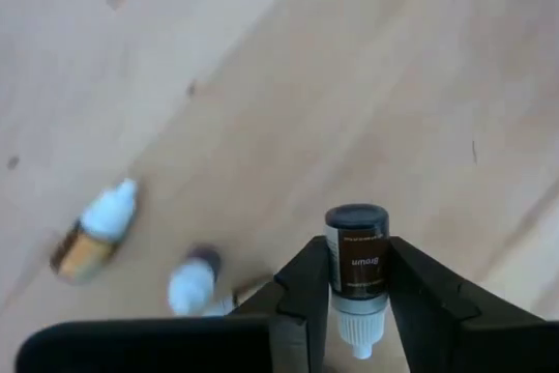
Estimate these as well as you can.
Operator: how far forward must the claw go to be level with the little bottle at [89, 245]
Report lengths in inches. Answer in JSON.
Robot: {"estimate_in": 1.0}
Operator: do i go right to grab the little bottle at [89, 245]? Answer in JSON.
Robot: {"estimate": false}
